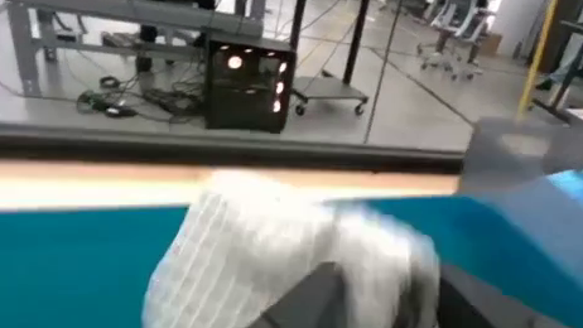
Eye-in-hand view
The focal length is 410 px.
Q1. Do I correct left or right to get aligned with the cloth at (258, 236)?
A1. left

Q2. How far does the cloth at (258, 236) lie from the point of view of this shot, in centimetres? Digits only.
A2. 11.8

